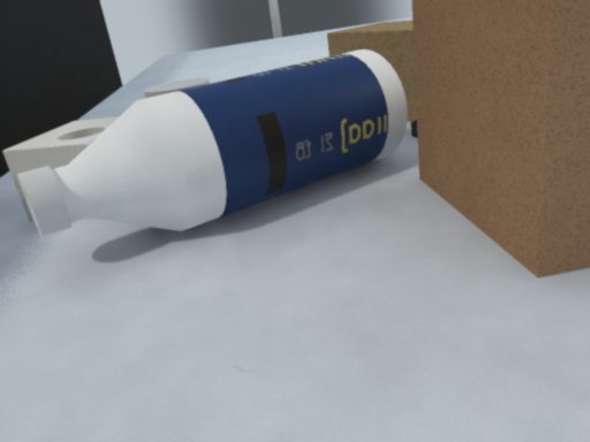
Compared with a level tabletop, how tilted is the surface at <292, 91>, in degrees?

43

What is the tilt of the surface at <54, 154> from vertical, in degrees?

0

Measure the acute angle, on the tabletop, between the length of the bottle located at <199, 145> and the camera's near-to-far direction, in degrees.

60

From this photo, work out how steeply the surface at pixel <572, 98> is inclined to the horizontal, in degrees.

90

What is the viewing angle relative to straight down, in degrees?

67

